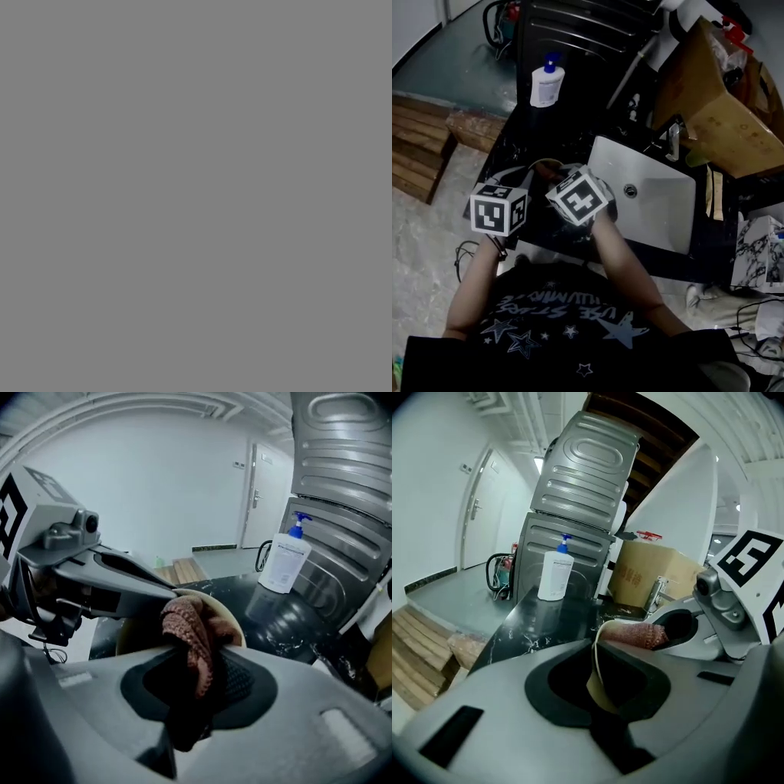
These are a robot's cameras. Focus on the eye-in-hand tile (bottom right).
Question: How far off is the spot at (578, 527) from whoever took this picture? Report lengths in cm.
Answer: 59.2 cm

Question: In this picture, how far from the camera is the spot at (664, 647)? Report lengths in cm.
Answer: 9.4 cm

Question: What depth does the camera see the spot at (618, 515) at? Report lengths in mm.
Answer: 625 mm

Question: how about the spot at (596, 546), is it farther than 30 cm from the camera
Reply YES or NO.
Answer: YES

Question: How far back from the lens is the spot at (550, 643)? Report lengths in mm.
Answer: 198 mm

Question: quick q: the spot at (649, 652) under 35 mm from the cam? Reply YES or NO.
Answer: NO

